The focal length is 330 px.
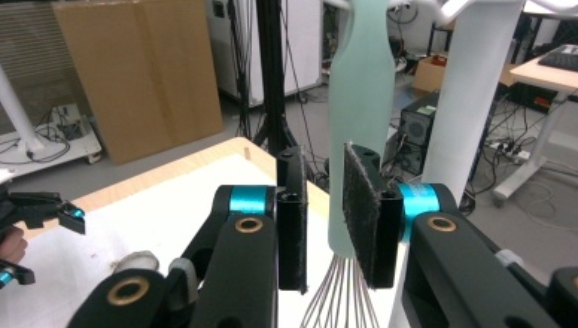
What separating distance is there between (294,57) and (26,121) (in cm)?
177.6

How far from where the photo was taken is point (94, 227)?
0.620 meters

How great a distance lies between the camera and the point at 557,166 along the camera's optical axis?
178.2 centimetres

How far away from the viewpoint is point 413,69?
3104 mm

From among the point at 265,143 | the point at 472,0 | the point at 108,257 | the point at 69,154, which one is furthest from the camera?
the point at 69,154

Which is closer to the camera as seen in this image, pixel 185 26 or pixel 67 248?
pixel 67 248

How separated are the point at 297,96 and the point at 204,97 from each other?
897 mm

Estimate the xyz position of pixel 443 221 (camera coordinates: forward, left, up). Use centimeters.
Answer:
(6.8, -3.3, -1.2)

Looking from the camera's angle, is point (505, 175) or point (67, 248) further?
point (505, 175)

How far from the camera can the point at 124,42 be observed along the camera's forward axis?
5.597ft

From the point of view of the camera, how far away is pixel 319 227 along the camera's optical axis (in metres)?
0.592

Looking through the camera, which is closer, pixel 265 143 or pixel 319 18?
pixel 265 143

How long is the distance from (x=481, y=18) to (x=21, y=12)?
263.0cm

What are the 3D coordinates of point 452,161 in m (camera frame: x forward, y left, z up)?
(0.137, -0.070, 0.001)

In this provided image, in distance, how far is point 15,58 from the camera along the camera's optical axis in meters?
2.012

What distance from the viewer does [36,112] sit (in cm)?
219.3

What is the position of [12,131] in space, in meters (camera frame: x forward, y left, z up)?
(2.234, 1.906, 0.221)

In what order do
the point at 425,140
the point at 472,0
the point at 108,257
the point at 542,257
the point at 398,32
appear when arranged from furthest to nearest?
the point at 398,32, the point at 425,140, the point at 542,257, the point at 108,257, the point at 472,0

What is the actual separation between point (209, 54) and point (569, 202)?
2100mm

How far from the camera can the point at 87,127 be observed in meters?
2.159

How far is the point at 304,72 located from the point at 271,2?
1.267 m

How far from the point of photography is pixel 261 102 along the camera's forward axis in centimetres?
235.5

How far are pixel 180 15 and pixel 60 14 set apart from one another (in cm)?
56.7
